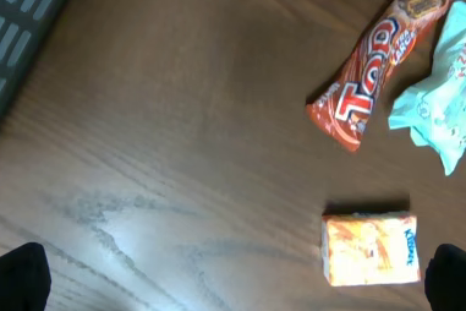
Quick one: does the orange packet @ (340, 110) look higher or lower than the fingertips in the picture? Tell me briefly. The orange packet @ (340, 110) is higher in the picture.
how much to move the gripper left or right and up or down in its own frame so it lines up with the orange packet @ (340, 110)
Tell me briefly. Move 3.2 inches to the right and 2.2 inches down.
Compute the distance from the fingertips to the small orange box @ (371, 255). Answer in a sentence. Measured at the fingertips, my distance to the small orange box is 9.7 inches.
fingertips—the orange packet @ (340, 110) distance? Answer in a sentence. The gap from the gripper tips to the orange packet @ (340, 110) is around 9.4 inches.
